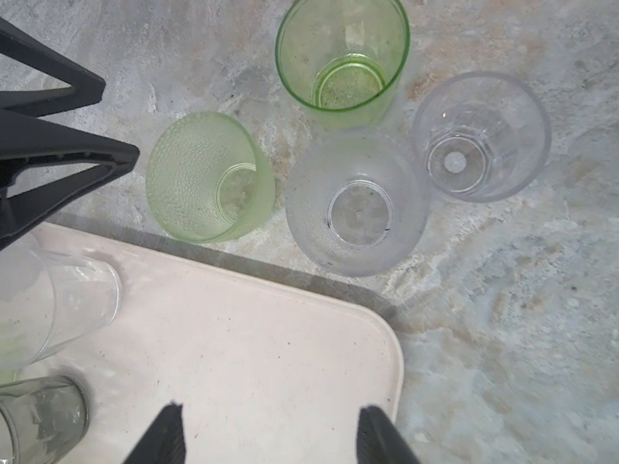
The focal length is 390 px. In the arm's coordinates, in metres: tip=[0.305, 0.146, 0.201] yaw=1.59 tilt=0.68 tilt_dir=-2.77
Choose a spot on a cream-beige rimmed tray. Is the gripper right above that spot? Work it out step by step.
Cream-beige rimmed tray: pixel (271, 358)
Where the gripper would land: (341, 326)
Gap right in the picture ≈ -0.050 m
Gap up in the picture ≈ -0.023 m
Picture right, in the arm's axes = (cos(yaw), sin(yaw)) = (cos(1.59), sin(1.59)) = (-0.019, 1.000)
Picture up, in the arm's axes = (-sin(yaw), cos(yaw)) = (-1.000, -0.019)
Move = gap right * picture right + gap up * picture up = -0.050 * (-0.019, 1.000) + (-0.023) * (-1.000, -0.019) = (0.024, -0.050) m
Target = tip + move = (0.305, 0.146) + (0.024, -0.050) = (0.329, 0.096) m
Length of the move = sqrt(0.024^2 + (-0.050)^2) = 0.055 m
Lined up (within 0.02 m)? 0.055 >= 0.02, so no
